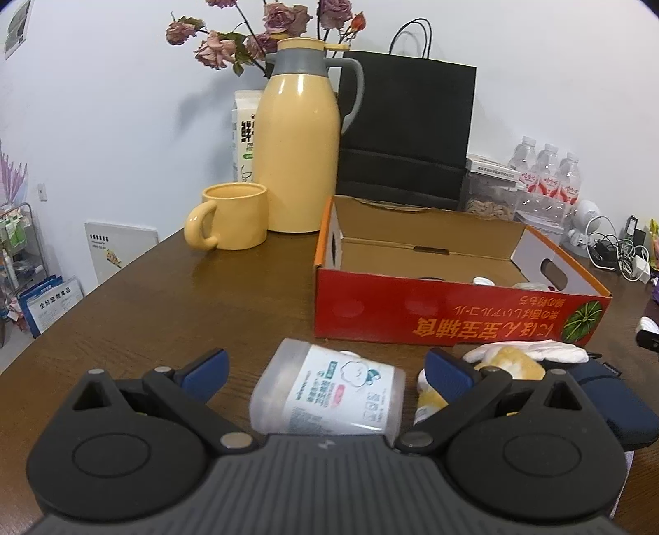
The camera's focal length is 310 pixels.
<question>Where along the depth axis is point column 468, row 403, counting from the camera? (in cm) Answer in a sentence.</question>
<answer>Relative to the camera, point column 468, row 403 sits at a depth of 7.2cm.</answer>
<question>How far is point column 204, row 75 from where the picture was taken? (in cm) Tell me briefly.</question>
<answer>The camera depth at point column 204, row 75 is 60.8cm.</answer>
<question>Work out how far point column 421, row 211 is from the camera's viewpoint. (in cm) Answer in a sentence.</question>
<answer>The distance from the camera to point column 421, row 211 is 42.3cm.</answer>
<question>Let me know whether point column 428, row 194 is farther from the camera than 30cm. Reply YES or NO.</question>
<answer>YES</answer>
<question>How much distance separates the camera from point column 264, row 366? (in cm) Answer in a sentence.</question>
<answer>Point column 264, row 366 has a depth from the camera of 23.1cm.</answer>
<question>need distance point column 264, row 366 to point column 428, row 194
(in cm) Answer in a sentence.</question>
<answer>Going straight from point column 264, row 366 to point column 428, row 194 covers 44.4cm.</answer>
